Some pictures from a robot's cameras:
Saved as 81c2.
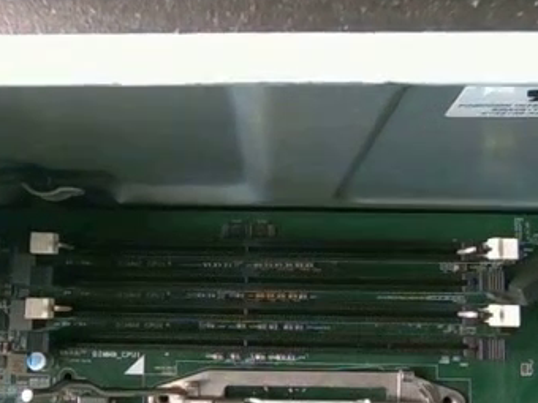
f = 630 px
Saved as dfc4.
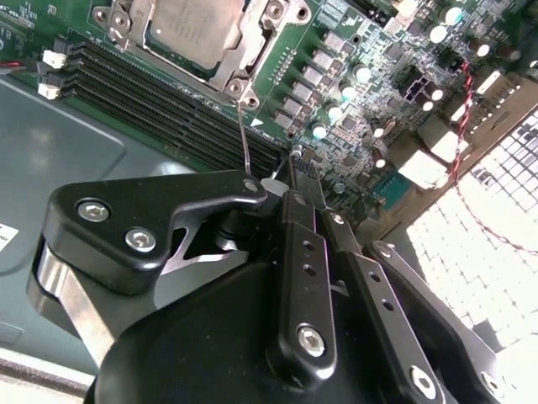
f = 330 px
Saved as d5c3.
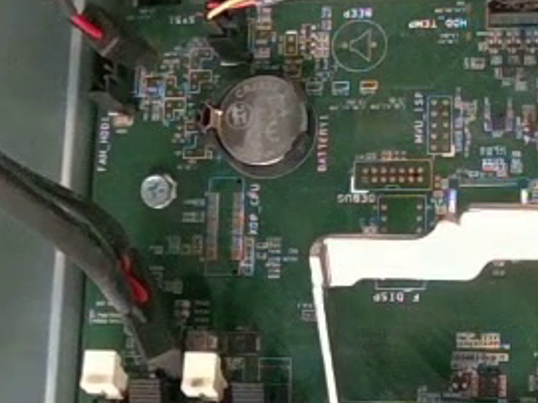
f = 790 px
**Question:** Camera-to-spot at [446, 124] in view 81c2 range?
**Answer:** 4.7 inches.

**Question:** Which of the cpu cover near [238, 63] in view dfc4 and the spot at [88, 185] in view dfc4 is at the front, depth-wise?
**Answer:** The spot at [88, 185] in view dfc4.

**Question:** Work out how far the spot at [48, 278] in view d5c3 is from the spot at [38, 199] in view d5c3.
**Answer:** 2.2 inches.

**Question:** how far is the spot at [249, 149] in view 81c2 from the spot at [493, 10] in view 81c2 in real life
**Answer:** 3.6 inches.

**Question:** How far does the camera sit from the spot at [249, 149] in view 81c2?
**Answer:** 6.0 inches.

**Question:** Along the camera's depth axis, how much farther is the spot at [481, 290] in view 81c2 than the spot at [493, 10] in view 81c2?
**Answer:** 5.0 inches.

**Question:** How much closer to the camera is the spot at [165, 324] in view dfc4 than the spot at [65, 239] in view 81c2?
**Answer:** 5.8 inches.

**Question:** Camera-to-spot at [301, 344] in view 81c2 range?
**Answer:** 8.0 inches.

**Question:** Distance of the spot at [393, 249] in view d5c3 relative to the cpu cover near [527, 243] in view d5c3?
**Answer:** 0.8 inches.

